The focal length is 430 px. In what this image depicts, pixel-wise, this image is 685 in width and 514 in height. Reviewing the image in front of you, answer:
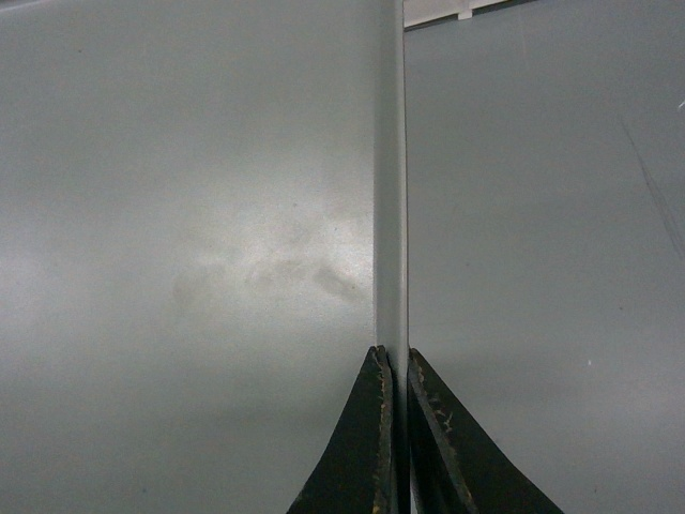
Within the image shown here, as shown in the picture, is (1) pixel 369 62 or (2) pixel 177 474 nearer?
(2) pixel 177 474

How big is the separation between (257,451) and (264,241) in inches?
2.11

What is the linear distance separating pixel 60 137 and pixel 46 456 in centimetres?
10.0

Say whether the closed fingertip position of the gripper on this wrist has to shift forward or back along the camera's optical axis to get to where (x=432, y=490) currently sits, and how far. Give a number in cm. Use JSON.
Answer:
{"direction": "back", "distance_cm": 2.9}

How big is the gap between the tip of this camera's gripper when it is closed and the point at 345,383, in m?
0.01

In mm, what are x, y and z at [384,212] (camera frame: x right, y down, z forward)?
(9, -14, 118)

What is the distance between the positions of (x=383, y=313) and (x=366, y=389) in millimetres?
28

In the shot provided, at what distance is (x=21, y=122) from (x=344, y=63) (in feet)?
0.41

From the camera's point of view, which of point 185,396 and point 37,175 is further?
point 37,175

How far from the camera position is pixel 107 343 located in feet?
0.39

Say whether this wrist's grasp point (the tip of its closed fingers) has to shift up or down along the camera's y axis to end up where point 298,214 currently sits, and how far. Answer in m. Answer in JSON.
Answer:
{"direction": "up", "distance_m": 0.037}

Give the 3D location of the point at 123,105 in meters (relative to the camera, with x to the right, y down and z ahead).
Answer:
(-0.074, -0.052, 0.140)

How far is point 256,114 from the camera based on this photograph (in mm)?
128

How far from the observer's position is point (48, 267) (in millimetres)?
131

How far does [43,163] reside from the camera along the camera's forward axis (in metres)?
0.14

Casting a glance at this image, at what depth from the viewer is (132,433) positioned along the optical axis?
0.11 meters

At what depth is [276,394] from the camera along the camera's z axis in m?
0.11

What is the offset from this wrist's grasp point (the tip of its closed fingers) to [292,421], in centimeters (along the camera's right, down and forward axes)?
(-2.3, 1.5, 0.3)

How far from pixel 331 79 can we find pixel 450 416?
100 millimetres

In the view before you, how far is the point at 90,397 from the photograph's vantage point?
11.7 centimetres

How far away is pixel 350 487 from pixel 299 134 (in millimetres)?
94

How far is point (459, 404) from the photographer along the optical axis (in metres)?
0.08

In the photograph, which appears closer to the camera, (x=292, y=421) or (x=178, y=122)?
(x=292, y=421)

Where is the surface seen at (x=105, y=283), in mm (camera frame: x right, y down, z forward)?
(-71, 5, 125)

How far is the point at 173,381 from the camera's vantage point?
0.11m
